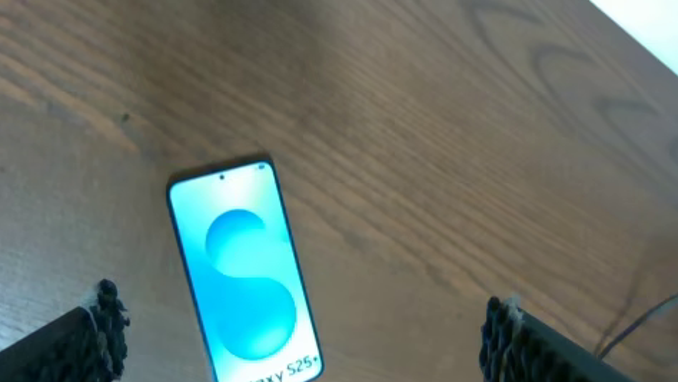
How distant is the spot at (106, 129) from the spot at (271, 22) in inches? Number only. 5.5
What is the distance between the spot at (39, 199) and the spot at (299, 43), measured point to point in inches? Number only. 8.0
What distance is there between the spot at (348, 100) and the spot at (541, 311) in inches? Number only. 10.6
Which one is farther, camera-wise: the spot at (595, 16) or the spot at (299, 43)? spot at (595, 16)
